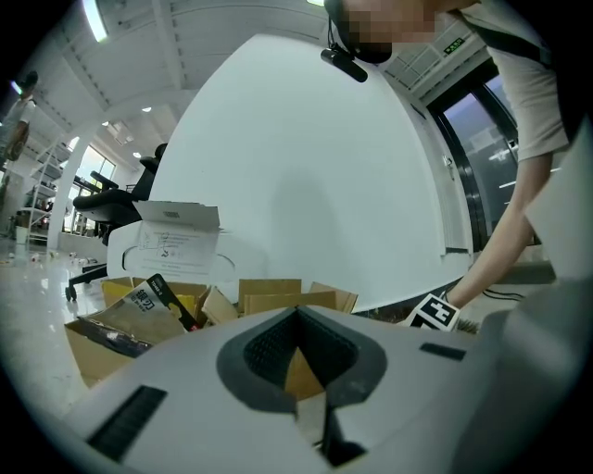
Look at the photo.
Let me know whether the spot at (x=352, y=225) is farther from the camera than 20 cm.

Yes

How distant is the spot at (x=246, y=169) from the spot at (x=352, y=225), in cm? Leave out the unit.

41.9

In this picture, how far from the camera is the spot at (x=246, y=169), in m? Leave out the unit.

0.411

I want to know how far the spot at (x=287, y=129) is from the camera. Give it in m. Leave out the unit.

0.457

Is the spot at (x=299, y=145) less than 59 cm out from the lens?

Yes

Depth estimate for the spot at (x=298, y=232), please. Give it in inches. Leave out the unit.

18.0

